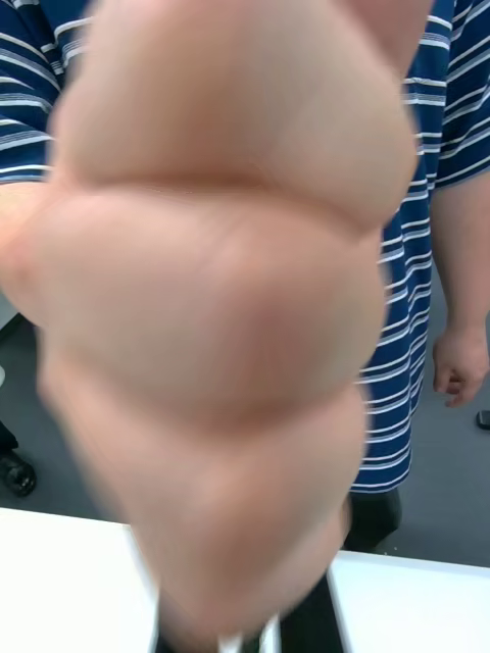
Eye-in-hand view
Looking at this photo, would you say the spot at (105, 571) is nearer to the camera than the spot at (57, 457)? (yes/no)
yes
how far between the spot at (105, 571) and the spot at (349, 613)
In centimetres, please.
30.2 cm
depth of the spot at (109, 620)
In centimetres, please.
46.3 cm
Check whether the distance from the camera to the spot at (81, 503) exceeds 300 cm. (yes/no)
no
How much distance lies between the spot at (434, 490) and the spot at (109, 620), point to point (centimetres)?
104.7 cm
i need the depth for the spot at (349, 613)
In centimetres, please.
41.2 cm
